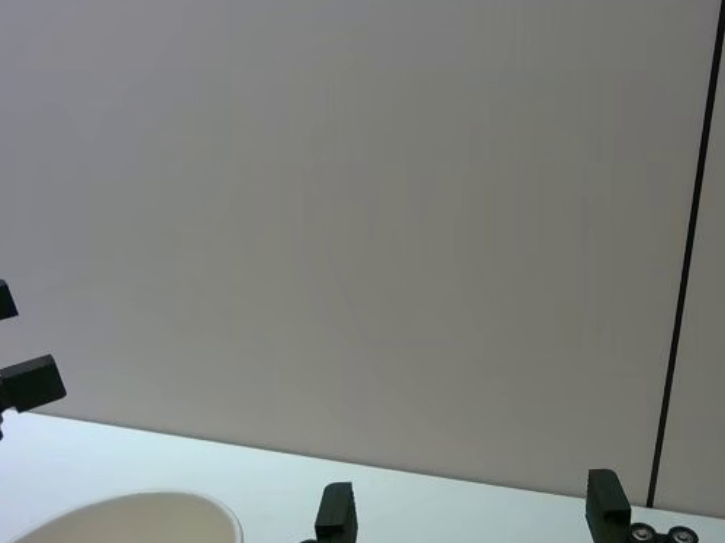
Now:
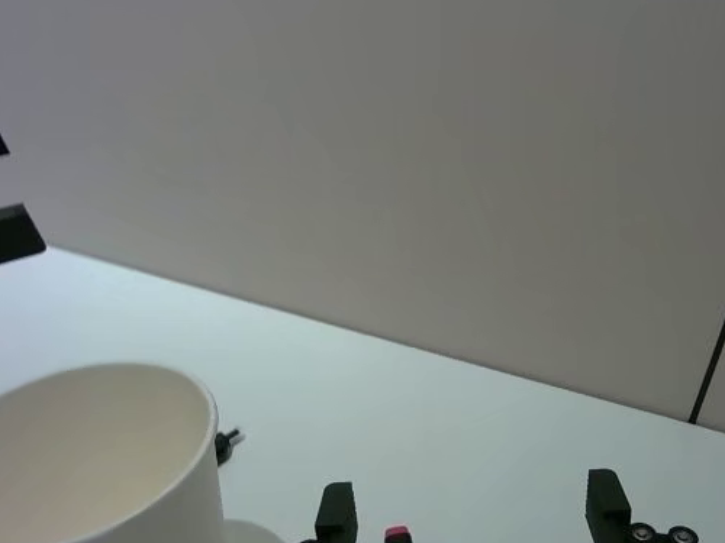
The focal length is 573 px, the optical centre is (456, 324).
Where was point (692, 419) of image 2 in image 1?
[648, 503]
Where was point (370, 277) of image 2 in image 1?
[341, 403]
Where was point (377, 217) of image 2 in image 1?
[347, 347]
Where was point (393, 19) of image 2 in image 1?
[357, 182]
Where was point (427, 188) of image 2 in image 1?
[392, 318]
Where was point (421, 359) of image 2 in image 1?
[394, 477]
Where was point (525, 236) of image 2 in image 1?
[483, 352]
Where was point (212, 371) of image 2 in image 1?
hidden
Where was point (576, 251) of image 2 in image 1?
[529, 361]
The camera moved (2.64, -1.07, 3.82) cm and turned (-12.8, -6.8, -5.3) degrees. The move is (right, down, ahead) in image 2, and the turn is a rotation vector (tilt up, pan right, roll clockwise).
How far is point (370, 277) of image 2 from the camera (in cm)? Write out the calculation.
Same point in image 1: (341, 403)
Lens distortion: small
Corrected for the turn = (341, 403) rotated by (12.8, 6.8, 5.3) degrees = (410, 267)
Parallax in x = 410 - 370 = 40 px
Pixels from centre = 410 - 456 = -46 px
Depth = (focal length * move right - pixels from centre * move ahead) / parallax = (573 * 2.64 - (-46) * 3.82) / 40 = (1512.72 - (-175.72)) / 40 = 1688.44 / 40 = 42.2 cm
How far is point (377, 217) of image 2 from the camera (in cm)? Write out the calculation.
Same point in image 1: (347, 347)
Lens distortion: small
Corrected for the turn = (347, 347) rotated by (12.8, 6.8, 5.3) degrees = (419, 211)
Parallax in x = 419 - 377 = 42 px
Pixels from centre = 419 - 456 = -37 px
Depth = (focal length * move right - pixels from centre * move ahead) / parallax = (573 * 2.64 - (-37) * 3.82) / 42 = (1512.72 - (-141.34)) / 42 = 1654.06 / 42 = 39.4 cm
